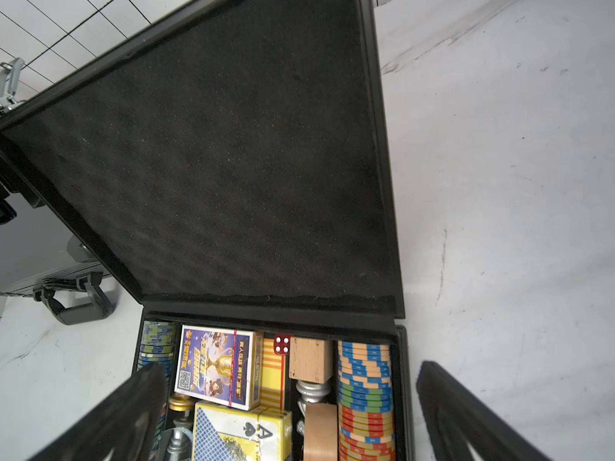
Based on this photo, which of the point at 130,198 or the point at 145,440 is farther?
the point at 130,198

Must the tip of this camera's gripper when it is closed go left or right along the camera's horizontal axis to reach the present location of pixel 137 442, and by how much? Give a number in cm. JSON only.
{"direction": "left", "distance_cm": 4.7}

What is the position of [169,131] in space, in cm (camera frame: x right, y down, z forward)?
(-8.9, -5.9, 15.9)

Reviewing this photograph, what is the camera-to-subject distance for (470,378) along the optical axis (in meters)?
0.203

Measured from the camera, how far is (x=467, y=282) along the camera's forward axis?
21.9 centimetres

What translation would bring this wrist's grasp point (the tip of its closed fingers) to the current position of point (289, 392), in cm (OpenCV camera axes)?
(-1.1, 8.0, 12.7)

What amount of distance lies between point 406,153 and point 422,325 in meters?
0.153

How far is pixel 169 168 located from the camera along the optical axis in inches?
6.97

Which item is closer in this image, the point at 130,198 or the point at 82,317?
the point at 130,198

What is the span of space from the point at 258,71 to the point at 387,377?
201 millimetres

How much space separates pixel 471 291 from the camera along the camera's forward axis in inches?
8.52

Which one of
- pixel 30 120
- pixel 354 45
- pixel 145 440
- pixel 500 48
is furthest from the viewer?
pixel 500 48

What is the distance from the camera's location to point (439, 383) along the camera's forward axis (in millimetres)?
87

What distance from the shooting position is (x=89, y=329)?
0.376m

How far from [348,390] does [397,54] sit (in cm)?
31.8

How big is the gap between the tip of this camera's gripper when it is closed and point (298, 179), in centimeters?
10.3

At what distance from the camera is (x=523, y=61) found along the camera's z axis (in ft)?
0.801

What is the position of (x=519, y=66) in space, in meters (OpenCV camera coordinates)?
(0.190, -0.138, 0.244)

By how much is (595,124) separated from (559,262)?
0.348 ft

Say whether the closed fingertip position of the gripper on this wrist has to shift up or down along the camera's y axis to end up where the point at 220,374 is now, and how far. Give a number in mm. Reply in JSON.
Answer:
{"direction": "down", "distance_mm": 72}

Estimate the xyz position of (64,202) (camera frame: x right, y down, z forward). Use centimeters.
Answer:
(-21.9, -2.4, 21.8)

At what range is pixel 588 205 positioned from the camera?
0.204 metres

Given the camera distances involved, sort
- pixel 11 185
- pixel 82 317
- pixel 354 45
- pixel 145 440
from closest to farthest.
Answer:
pixel 145 440
pixel 354 45
pixel 11 185
pixel 82 317

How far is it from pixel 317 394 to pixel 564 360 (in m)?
0.174

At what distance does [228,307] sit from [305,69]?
201 millimetres

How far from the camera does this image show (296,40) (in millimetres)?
117

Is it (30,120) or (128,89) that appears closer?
(128,89)
